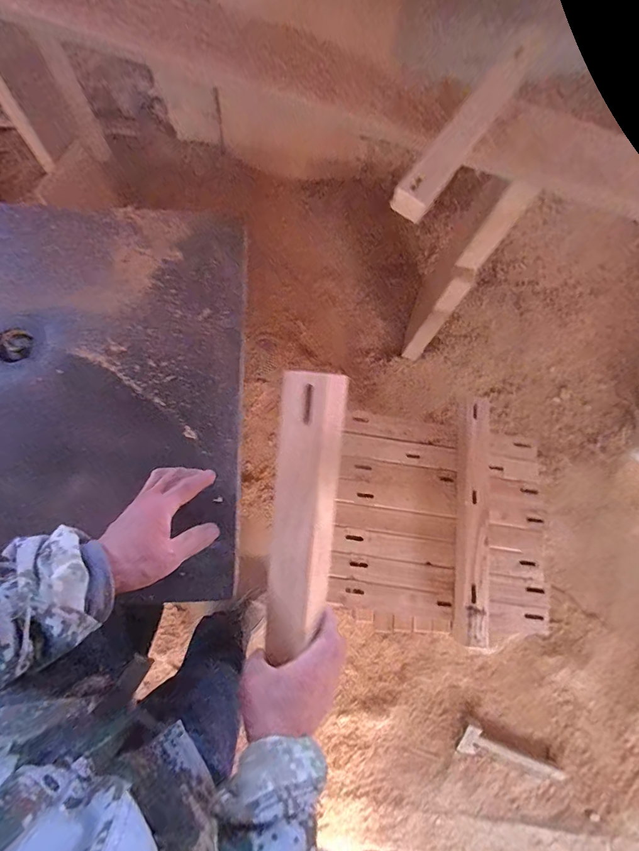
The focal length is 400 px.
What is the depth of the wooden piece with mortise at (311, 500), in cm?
42.3
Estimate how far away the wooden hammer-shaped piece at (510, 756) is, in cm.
119.0
